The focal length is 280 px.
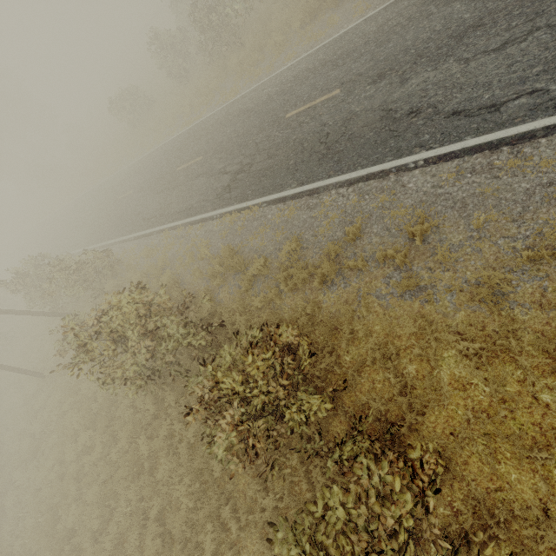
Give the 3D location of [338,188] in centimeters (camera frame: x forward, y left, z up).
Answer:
(798, -173, 255)

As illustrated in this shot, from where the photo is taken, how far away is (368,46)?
9.27 metres

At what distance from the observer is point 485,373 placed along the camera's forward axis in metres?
4.73

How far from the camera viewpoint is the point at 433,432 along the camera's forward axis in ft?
15.9

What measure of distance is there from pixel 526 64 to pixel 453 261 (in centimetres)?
456

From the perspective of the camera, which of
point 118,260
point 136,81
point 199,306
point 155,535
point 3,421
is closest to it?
point 155,535

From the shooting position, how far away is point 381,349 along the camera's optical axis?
5.63 m

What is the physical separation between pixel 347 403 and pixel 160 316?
5257 millimetres

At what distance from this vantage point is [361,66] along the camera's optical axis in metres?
9.06

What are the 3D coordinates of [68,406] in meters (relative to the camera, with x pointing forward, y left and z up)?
(12.20, 9.20, -5.62)

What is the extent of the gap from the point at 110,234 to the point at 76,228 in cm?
870

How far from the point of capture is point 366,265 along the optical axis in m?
6.53

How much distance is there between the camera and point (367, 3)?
10.8 meters

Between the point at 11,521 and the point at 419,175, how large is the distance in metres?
19.6

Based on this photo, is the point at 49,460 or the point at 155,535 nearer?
the point at 155,535

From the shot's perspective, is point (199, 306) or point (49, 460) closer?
point (199, 306)

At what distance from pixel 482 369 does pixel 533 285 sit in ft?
5.39

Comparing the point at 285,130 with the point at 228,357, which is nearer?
the point at 228,357

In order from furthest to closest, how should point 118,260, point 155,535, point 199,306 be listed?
point 118,260 > point 199,306 > point 155,535

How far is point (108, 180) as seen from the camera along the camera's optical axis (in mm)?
23938
